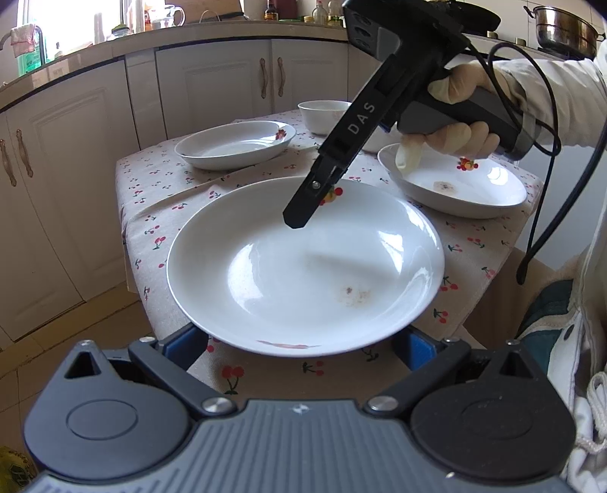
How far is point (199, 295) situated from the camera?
0.159 meters

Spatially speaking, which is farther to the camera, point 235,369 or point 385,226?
point 385,226

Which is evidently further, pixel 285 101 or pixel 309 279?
pixel 285 101

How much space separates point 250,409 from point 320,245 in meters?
0.164

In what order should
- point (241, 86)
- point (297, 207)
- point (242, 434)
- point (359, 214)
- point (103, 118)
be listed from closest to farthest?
point (242, 434) → point (297, 207) → point (359, 214) → point (103, 118) → point (241, 86)

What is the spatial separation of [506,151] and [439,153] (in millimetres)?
186

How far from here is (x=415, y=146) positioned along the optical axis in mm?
185

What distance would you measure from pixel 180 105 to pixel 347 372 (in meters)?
0.842

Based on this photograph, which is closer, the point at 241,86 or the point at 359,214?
the point at 359,214

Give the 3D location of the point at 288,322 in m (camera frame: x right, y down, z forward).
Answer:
(-0.007, 0.039, 0.160)

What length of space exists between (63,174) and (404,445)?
35.05 inches

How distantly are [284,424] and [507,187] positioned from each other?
358 millimetres

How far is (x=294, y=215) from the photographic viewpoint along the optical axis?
7.23 inches

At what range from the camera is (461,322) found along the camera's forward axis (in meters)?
0.161

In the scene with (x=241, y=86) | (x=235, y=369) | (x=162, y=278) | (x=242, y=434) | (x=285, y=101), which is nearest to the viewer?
(x=242, y=434)

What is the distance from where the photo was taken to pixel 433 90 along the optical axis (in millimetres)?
148

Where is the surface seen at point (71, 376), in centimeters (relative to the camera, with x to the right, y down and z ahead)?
(-7.6, 4.0, 6.4)

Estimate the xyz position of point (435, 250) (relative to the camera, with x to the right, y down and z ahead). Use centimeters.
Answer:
(8.4, -0.3, 16.2)

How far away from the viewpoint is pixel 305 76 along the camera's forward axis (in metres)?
0.901

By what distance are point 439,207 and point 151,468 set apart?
27.4cm

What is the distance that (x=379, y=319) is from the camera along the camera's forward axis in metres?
0.152

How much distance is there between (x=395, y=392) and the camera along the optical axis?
6.6cm

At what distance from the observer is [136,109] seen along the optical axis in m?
0.616
